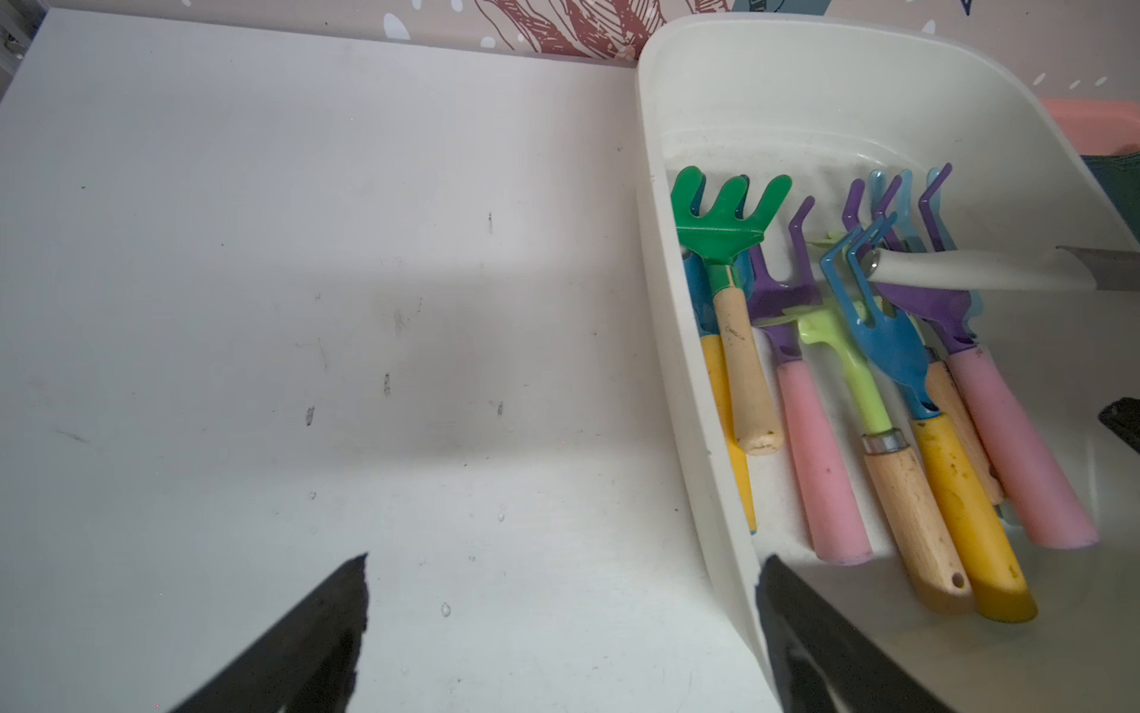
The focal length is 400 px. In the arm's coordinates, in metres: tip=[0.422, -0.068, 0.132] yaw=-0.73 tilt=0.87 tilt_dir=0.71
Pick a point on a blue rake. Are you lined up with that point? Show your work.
Blue rake: pixel (887, 346)
Where the gripper would land if it went straight down: (528, 548)
Offset right in the picture ~ 0.197 m
Offset up in the picture ~ 0.096 m
Picture right, in the arm's axes = (cos(yaw), sin(yaw)) = (cos(-0.73), sin(-0.73)) = (0.745, -0.667)
Picture up, in the arm's axes = (-sin(yaw), cos(yaw)) = (0.667, 0.745)
Move = offset right * picture right + offset up * picture up = 0.197 * (0.745, -0.667) + 0.096 * (0.667, 0.745) = (0.211, -0.060) m
Target = tip + move = (0.422, -0.068) + (0.211, -0.060) = (0.633, -0.128) m
Length of the move = sqrt(0.211**2 + (-0.060)**2) = 0.219 m
Lined up (within 0.02 m)? 0.219 >= 0.02, so no
